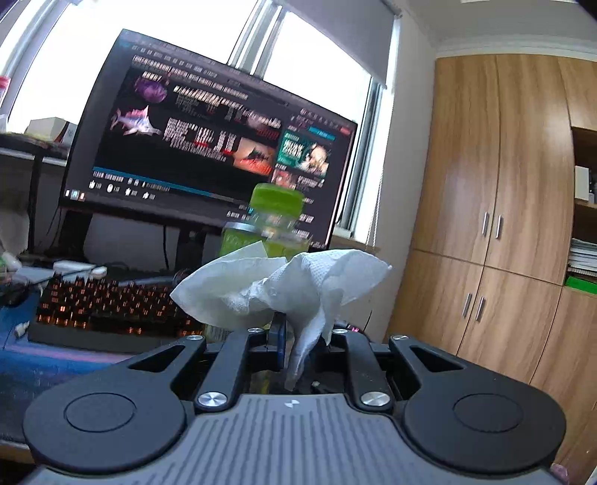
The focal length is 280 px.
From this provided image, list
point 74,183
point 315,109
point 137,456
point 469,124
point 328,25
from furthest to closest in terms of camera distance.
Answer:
point 469,124 > point 328,25 > point 315,109 > point 74,183 > point 137,456

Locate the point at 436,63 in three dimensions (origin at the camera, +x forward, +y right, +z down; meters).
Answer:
(1.252, 0.882, -1.147)

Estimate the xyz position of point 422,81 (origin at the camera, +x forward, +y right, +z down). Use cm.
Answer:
(119.0, 70.4, -91.9)

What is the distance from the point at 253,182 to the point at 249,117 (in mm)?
137

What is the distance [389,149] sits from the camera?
109.7cm

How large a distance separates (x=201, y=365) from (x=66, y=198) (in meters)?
0.457

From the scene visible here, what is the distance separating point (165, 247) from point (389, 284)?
3.349 feet

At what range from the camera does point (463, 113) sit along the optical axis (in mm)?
1128

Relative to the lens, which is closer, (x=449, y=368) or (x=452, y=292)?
(x=449, y=368)

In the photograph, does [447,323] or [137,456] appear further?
[447,323]

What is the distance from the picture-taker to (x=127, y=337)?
0.256 meters

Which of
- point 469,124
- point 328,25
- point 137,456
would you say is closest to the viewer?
point 137,456

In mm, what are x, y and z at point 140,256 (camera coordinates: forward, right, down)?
(558, -340, 14)

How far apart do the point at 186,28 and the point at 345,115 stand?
0.726 m

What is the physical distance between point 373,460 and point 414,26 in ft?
6.080

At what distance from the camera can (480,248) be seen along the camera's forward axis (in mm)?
1058

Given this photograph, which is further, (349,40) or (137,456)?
(349,40)

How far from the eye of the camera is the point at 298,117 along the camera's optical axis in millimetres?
562

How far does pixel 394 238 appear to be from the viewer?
121.0 centimetres

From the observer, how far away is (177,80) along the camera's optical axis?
0.413m

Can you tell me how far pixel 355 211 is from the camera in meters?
1.138

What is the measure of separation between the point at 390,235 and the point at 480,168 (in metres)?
0.576

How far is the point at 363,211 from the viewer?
1114 mm
